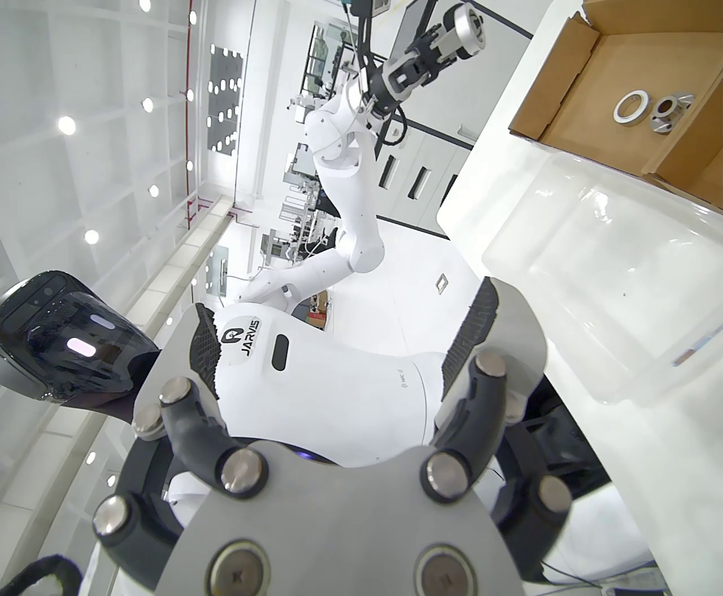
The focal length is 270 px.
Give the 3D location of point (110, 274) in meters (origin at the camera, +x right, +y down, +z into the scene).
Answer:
(-3.553, -0.216, 4.053)

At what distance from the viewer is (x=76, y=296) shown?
0.401m

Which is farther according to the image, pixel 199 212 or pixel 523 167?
pixel 199 212

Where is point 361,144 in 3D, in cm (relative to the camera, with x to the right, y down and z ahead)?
(2.4, -23.9, 44.3)

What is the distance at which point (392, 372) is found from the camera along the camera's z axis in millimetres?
500

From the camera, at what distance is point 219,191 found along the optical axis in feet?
19.093

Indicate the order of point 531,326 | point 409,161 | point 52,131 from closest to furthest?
point 531,326
point 409,161
point 52,131

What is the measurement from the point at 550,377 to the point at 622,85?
1.561 feet

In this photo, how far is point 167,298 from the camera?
15.304ft

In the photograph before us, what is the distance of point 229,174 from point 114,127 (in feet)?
7.120

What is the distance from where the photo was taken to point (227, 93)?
4873mm

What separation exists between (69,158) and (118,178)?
0.788m

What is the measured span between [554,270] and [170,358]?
543mm

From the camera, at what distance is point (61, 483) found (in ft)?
9.496

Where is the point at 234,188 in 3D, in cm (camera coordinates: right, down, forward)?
(-234.0, -210.4, 567.6)

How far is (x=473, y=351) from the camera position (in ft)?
0.265

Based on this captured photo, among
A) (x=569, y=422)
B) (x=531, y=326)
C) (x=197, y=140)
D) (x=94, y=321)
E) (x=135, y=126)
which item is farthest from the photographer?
(x=197, y=140)

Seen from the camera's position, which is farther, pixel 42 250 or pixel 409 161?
pixel 42 250

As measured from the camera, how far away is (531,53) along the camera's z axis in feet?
1.922

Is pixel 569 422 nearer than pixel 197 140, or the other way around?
pixel 569 422

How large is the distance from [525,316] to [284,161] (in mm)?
5818

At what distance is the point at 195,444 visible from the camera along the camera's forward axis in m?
0.060

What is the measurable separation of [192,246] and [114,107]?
249.4 centimetres
